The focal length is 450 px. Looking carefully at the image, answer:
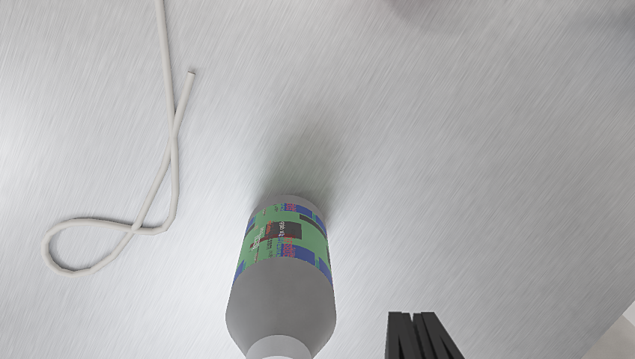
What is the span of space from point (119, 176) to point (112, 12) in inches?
4.16

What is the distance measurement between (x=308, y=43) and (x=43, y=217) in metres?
0.220

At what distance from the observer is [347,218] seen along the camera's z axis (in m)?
0.324

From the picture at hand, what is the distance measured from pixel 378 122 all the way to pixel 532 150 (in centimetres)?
10.9

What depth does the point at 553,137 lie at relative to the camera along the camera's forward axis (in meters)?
0.308

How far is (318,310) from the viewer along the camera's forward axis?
0.220 meters

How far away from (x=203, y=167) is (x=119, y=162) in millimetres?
56

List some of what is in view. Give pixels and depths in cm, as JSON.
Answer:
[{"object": "bottle", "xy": [283, 283], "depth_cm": 21.9}]

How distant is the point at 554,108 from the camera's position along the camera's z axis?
301mm

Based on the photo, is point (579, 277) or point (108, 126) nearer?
point (108, 126)

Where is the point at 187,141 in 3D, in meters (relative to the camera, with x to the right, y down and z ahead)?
(-0.086, -0.025, 0.300)

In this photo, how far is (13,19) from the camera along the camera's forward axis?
27.0 centimetres

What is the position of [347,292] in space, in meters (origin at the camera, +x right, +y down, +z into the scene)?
(0.023, 0.087, 0.346)

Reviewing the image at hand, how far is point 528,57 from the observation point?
289 mm

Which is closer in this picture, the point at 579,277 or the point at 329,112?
the point at 329,112

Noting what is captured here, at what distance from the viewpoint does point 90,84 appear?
28.5 centimetres

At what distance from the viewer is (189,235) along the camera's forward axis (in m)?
0.325

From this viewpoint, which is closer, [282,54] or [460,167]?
[282,54]
